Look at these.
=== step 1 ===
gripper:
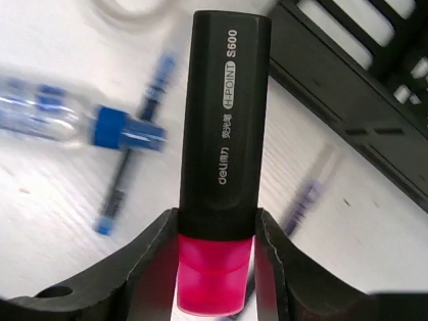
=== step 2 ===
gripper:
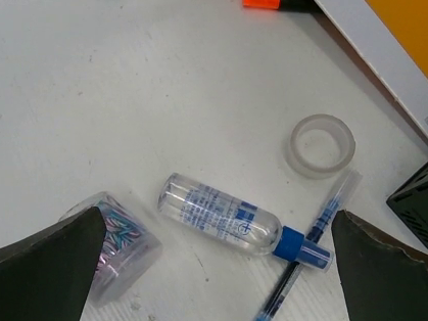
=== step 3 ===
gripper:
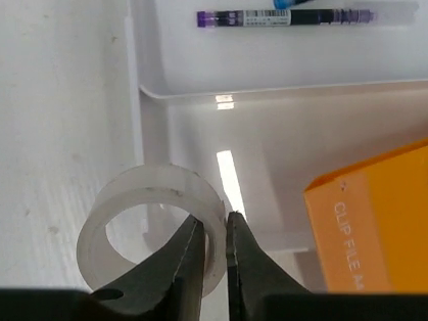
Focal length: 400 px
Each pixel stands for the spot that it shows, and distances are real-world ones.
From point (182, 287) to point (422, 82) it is 0.236 metres.
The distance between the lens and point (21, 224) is 0.257 metres.
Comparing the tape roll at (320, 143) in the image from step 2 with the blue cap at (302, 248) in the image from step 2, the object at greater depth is the tape roll.
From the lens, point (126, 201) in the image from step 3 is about 0.133 metres away.
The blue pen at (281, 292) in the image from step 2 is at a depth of 0.286 metres.
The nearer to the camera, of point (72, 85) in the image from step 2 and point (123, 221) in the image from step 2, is point (123, 221) in the image from step 2.
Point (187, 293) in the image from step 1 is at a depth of 0.141 metres.
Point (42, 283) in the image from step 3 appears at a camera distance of 0.259 metres.
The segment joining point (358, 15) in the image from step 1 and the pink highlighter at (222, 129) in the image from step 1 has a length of 0.180 metres.
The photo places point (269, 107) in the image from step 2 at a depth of 0.337 metres.
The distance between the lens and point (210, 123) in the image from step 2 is 0.333 metres.
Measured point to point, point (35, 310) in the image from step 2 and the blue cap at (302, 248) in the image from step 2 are 0.207 metres apart.
